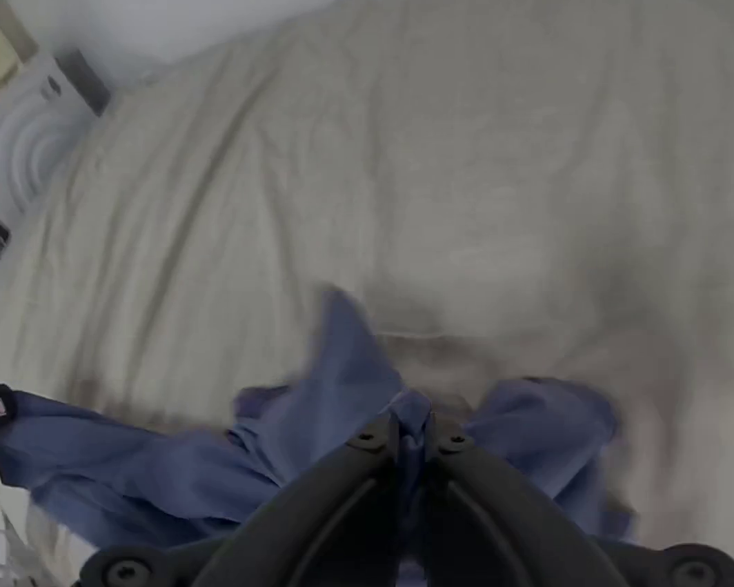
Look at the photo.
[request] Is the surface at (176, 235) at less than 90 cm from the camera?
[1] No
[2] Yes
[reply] 2
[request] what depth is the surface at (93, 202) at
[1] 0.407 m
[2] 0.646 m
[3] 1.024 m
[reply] 2
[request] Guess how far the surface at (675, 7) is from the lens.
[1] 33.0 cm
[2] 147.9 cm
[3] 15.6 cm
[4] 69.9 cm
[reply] 1
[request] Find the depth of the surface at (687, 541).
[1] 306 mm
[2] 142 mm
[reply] 2
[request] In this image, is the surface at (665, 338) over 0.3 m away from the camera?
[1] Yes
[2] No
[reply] 2
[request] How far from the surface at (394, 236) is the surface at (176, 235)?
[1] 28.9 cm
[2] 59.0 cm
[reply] 1
